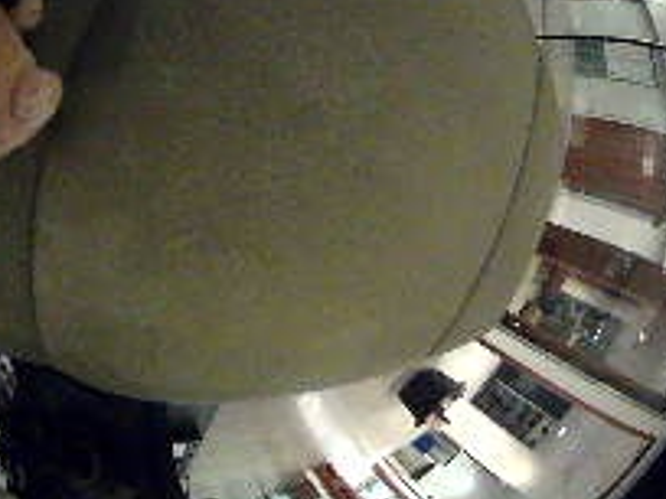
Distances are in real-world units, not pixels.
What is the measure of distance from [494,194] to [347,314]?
29.1cm

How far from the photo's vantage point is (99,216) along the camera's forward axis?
0.320 feet

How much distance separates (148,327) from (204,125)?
0.146m

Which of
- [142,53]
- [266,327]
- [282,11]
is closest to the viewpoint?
[142,53]

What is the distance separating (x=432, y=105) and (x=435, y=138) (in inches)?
1.26

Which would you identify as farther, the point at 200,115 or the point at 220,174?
the point at 220,174

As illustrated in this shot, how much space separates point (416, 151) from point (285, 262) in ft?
0.486

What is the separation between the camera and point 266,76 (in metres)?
0.112

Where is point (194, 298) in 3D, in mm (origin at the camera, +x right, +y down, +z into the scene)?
(-93, 38, 153)

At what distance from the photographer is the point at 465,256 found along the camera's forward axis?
35.3 cm

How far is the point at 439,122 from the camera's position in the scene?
20.5 centimetres

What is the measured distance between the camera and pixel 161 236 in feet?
0.403

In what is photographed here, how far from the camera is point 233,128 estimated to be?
0.383ft

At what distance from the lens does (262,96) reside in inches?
4.58

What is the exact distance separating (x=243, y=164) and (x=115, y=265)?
0.103m

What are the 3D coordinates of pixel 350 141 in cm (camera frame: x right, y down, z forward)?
(1.4, -7.5, 16.2)

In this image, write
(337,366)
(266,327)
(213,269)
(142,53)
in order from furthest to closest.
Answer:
(337,366)
(266,327)
(213,269)
(142,53)

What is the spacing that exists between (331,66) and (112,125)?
0.137 meters

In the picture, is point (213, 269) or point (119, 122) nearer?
point (119, 122)

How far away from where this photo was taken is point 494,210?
1.182 feet

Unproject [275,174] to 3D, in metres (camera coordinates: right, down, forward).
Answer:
(-0.035, -0.046, 0.144)

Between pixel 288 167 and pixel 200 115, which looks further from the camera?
pixel 288 167

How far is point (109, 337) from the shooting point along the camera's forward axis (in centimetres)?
13.2
